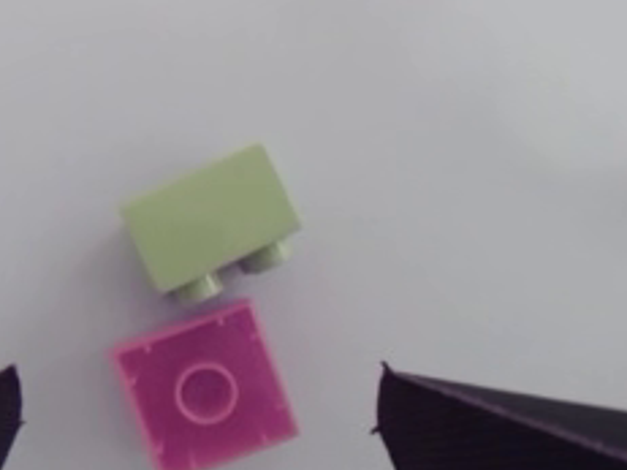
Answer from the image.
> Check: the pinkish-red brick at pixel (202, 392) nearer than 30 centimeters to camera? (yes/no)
yes
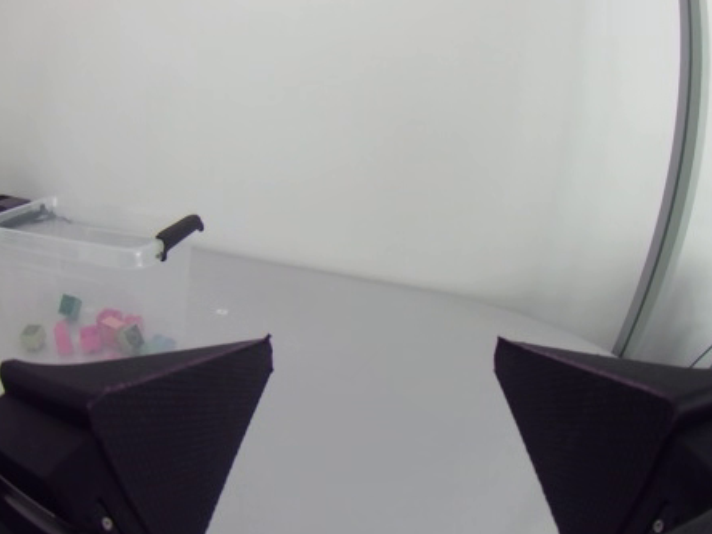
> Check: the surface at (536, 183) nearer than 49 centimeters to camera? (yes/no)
no
